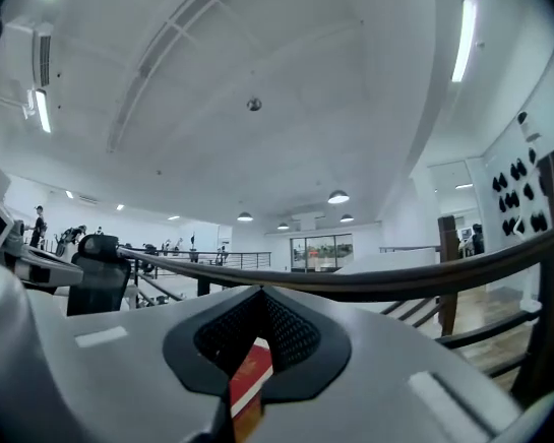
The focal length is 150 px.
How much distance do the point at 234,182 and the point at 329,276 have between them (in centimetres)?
476.1

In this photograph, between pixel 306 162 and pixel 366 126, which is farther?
pixel 306 162

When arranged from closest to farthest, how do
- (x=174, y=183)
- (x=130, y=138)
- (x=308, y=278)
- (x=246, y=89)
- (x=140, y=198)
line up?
(x=308, y=278) → (x=246, y=89) → (x=130, y=138) → (x=140, y=198) → (x=174, y=183)

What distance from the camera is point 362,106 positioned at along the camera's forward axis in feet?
7.297

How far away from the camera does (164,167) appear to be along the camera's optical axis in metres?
3.629

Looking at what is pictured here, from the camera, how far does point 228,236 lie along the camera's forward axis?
5801 millimetres

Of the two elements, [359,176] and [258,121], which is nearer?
[258,121]

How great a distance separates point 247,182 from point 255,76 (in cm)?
321.0

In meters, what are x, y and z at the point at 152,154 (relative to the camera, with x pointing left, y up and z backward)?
(3.237, 1.719, -3.050)

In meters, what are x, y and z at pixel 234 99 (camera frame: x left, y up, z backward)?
(0.698, 2.078, -2.073)

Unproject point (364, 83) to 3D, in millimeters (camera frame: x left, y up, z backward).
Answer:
(-1501, 2231, -1787)

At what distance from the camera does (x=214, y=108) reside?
86.50 inches

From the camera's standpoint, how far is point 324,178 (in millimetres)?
4647

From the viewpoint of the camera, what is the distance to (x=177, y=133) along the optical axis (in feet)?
8.512

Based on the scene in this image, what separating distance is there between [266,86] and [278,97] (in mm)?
273

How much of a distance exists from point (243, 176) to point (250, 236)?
104.43 inches

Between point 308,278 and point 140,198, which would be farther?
point 140,198

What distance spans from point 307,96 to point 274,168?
2.187 m

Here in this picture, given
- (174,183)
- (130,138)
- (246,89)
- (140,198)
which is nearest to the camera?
(246,89)

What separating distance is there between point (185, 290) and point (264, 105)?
17.528 ft

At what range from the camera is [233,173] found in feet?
13.859

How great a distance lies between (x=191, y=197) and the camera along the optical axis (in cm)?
445.7

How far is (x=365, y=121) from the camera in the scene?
255.6cm
